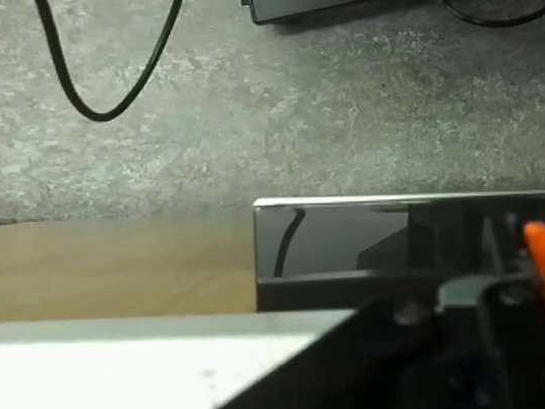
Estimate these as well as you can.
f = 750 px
Give me the depth of the spot at pixel (226, 134). Measure in centimetres.
111 cm.
Which is the more faraway one, the spot at pixel (397, 105) or the spot at pixel (134, 359)?
The spot at pixel (397, 105).
Compare the spot at pixel (353, 8) with the spot at pixel (541, 318): which one is closer to the camera?
The spot at pixel (541, 318).
Let me know the depth of the spot at pixel (323, 104). Measure in centimetres.
107 cm.
Where along the depth axis is the spot at pixel (268, 152), counting from the camera? Measure in centimetres.
109 cm.
